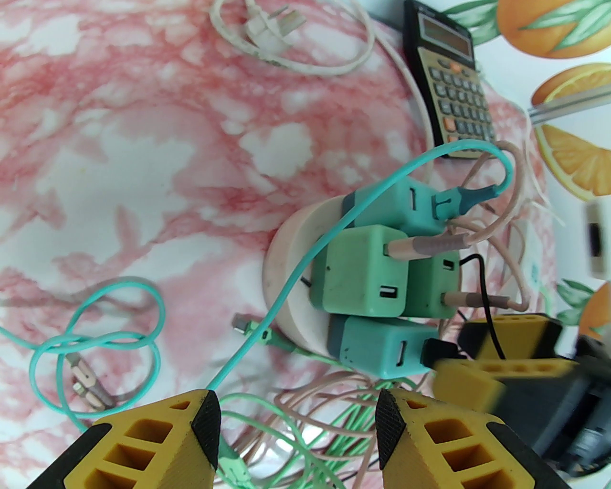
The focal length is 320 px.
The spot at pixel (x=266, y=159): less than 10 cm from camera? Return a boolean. false
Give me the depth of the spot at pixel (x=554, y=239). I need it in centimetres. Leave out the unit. 53.6
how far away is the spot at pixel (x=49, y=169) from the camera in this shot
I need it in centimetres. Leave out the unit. 13.2
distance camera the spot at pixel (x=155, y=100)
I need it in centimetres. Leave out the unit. 16.5
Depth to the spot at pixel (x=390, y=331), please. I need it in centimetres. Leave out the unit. 13.7
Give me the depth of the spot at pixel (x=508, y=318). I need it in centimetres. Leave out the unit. 16.8
